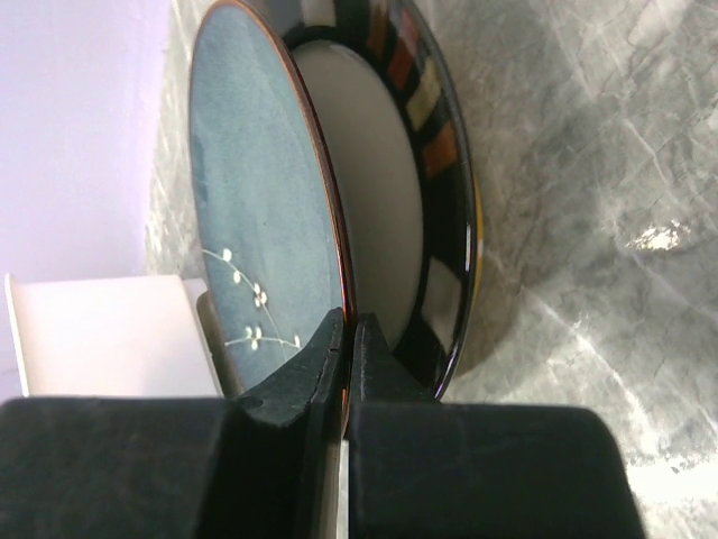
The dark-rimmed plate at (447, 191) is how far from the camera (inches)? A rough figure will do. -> About 5 inches.
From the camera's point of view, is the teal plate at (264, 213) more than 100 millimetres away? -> Yes.
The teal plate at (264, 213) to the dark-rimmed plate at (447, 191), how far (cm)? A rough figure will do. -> About 13 centimetres.
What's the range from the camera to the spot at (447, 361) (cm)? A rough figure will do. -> About 15 centimetres.
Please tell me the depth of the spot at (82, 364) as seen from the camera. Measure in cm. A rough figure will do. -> About 38 centimetres.
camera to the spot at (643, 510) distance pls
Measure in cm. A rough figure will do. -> About 14 centimetres.
